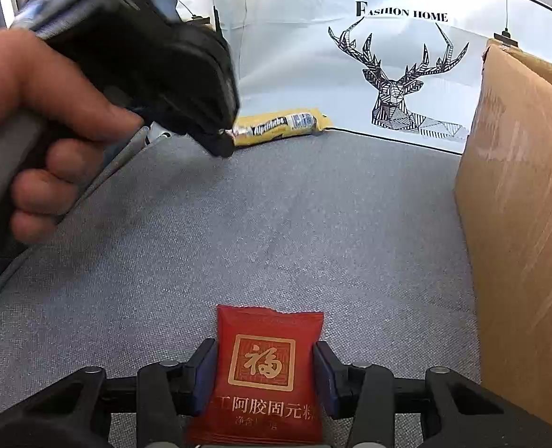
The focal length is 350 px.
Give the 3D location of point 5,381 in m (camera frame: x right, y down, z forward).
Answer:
(-0.147, 0.080, 0.136)

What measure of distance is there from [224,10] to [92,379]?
20.40 inches

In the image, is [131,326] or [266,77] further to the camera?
[266,77]

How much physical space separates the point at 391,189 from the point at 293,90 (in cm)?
23.1

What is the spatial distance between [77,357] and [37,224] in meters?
0.076

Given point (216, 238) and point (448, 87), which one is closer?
point (216, 238)

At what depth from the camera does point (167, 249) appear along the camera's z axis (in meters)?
0.220

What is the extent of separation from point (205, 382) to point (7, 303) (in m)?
0.172

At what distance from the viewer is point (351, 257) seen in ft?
0.692

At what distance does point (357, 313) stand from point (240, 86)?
0.379m

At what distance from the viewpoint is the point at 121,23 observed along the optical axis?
0.118 meters

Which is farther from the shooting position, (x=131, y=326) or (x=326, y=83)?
(x=326, y=83)

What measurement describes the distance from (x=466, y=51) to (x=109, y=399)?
20.03 inches

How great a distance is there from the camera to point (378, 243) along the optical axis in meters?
0.221

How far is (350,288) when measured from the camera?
0.192 metres

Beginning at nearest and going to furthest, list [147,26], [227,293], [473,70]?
[147,26]
[227,293]
[473,70]

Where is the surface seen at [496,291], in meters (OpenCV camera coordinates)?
(0.116, 0.032, 0.157)

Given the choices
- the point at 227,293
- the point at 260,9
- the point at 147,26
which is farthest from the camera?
the point at 260,9

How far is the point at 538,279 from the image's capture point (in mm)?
116

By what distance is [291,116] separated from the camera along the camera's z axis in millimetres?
339

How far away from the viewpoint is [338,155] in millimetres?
313

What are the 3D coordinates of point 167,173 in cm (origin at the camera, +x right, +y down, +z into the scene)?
(-9.4, -4.5, 29.6)

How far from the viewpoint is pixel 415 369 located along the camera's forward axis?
14.9 centimetres
